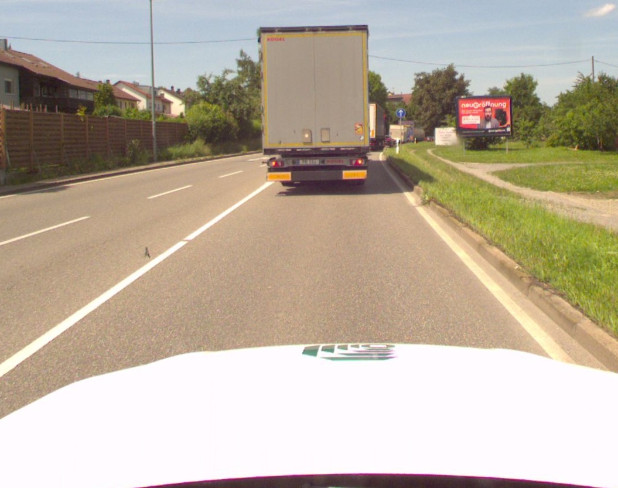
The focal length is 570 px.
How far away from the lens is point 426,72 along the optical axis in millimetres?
67317

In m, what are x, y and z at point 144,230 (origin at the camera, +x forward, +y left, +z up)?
(9.33, 2.60, 0.25)

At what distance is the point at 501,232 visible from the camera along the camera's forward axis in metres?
7.21

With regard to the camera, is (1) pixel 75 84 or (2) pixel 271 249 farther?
(1) pixel 75 84

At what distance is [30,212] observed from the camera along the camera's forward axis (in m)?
11.6

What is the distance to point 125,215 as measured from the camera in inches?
432

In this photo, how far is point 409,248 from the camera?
24.2 ft

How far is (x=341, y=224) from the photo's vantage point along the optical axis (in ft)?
30.5

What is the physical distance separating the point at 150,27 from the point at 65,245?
21800mm

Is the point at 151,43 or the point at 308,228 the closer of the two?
the point at 308,228

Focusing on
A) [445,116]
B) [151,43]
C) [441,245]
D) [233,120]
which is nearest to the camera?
[441,245]

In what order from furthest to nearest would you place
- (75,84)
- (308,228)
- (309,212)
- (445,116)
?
(445,116), (75,84), (309,212), (308,228)

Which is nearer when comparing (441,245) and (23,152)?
(441,245)

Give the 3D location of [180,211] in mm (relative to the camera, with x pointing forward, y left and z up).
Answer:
(11375, 2488, 664)

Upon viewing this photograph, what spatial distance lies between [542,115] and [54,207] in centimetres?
6662

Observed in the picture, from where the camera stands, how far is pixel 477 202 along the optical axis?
9413mm

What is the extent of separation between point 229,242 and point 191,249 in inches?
23.4

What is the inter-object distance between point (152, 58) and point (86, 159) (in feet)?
26.3

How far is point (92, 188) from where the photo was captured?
16.6m

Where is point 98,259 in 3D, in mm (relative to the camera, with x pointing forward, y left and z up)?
(7207, 2531, -149)

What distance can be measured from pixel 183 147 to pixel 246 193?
58.7 ft

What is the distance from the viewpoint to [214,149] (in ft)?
118

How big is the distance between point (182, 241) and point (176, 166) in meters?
18.9
